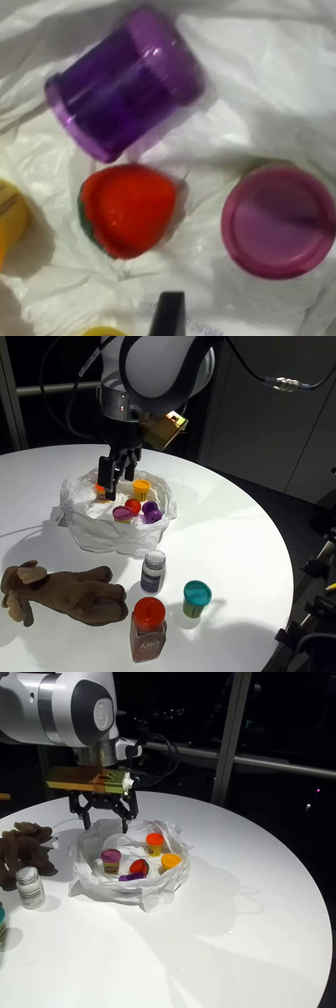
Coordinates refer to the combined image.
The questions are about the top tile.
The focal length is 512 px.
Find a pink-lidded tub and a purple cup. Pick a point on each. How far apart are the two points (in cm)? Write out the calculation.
Pink-lidded tub: pixel (280, 222), depth ≈ 22.6 cm
Purple cup: pixel (126, 86), depth ≈ 21.7 cm
Difference in the image plane ≈ 8.7 cm
Depth difference = 22.6 − 21.7 = 0.9 cm
Straight-line distance = √(difference in the image plane² + depth difference²) = √(8.7² + 0.9²) = 8.7 cm
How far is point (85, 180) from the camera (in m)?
0.249
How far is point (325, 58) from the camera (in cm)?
23.4
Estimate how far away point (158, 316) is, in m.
0.139
